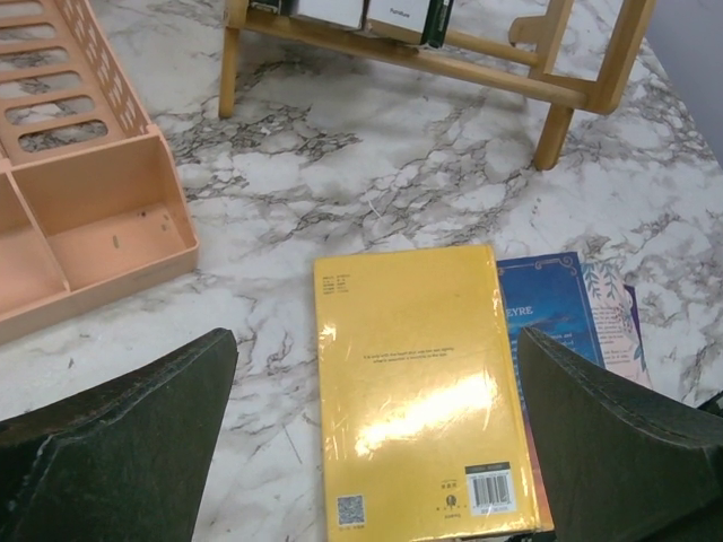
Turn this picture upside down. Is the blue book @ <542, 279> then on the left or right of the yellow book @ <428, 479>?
left
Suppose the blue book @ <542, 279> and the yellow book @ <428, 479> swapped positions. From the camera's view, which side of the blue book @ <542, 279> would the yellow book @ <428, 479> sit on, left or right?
right
